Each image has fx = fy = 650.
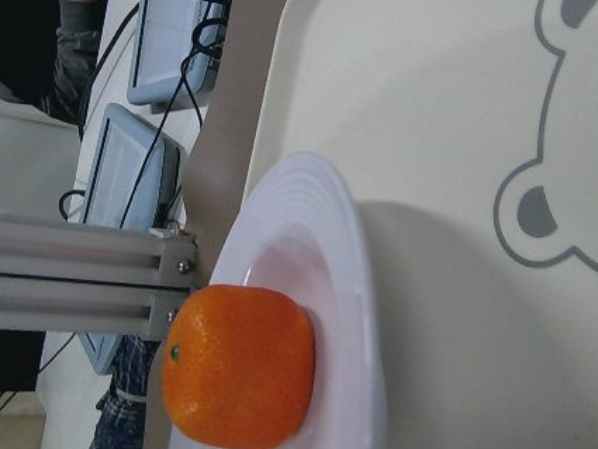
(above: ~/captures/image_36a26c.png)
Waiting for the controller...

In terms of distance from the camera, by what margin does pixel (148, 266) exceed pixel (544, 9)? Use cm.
18.0
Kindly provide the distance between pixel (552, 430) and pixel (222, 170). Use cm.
25.0
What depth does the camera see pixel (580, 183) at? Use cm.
20.6
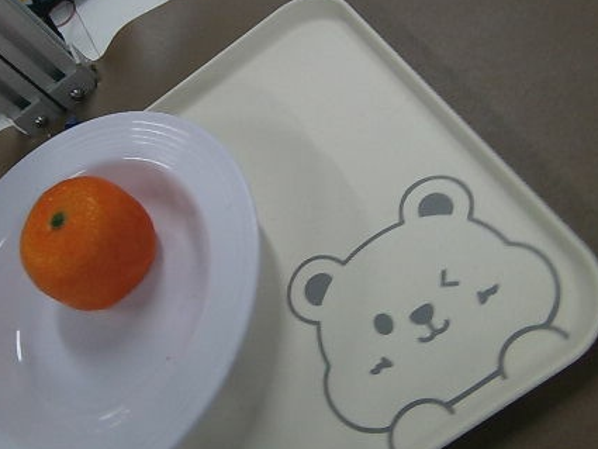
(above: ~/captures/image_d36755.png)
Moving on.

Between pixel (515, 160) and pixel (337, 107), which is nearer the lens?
pixel (515, 160)
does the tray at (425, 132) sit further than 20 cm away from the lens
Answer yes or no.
Yes
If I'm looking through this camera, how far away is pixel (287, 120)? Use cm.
38.2
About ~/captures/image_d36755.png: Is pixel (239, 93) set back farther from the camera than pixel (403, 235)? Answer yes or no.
Yes
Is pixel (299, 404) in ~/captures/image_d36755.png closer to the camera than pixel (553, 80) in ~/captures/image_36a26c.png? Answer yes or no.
No
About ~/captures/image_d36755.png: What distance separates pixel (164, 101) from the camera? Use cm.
41.4
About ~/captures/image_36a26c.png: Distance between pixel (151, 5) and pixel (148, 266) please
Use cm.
50.8
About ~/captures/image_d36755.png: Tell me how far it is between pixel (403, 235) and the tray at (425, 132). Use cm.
5.9
